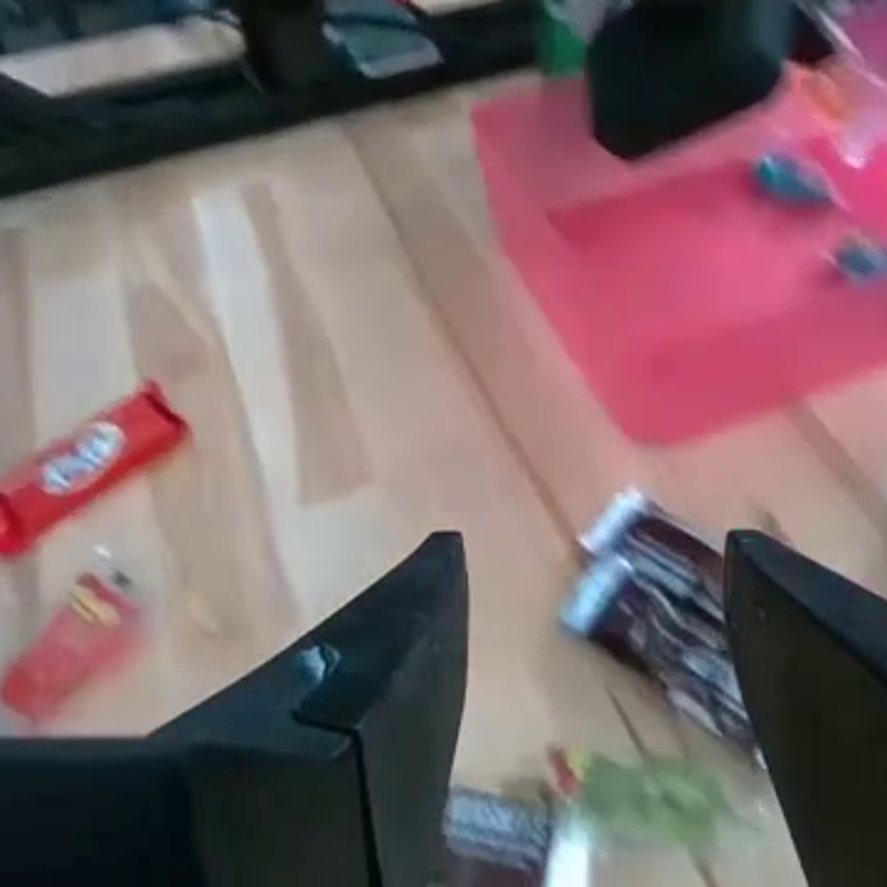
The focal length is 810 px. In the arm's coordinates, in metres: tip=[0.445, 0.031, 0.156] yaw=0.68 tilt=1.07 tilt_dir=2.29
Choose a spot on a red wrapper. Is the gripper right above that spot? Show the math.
Red wrapper: at (131, 434)
Going straight down, the gripper lands at: (622, 866)
Gap right in the image ~ -0.189 m
Gap up in the image ~ 0.157 m
Image right, in the arm's axes = (cos(yaw), sin(yaw)) = (cos(0.68), sin(0.68)) = (0.778, 0.629)
Image up, in the arm's axes = (-sin(yaw), cos(yaw)) = (-0.629, 0.778)
Move = gap right * image right + gap up * image up = -0.189 * (0.778, 0.629) + 0.157 * (-0.629, 0.778) = (-0.246, 0.003) m
Goal = tip + move = (0.445, 0.031) + (-0.246, 0.003) = (0.199, 0.034) m
Length of the move = sqrt((-0.246)**2 + 0.003**2) = 0.246 m
Lined up (within 0.02 m)? 0.246 >= 0.02, so no
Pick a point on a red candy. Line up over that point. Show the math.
Red candy: at (87, 639)
Going straight down, the gripper lands at: (622, 866)
Gap right in the image ~ -0.177 m
Gap up in the image ~ 0.069 m
Image right, in the arm's axes = (cos(yaw), sin(yaw)) = (cos(0.68), sin(0.68)) = (0.778, 0.629)
Image up, in the arm's axes = (-sin(yaw), cos(yaw)) = (-0.629, 0.778)
Move = gap right * image right + gap up * image up = -0.177 * (0.778, 0.629) + 0.069 * (-0.629, 0.778) = (-0.181, -0.058) m
Goal = tip + move = (0.445, 0.031) + (-0.181, -0.058) = (0.264, -0.027) m
Length of the move = sqrt((-0.181)**2 + (-0.058)**2) = 0.190 m
Lined up already (within 0.02 m)? 0.190 >= 0.02, so no
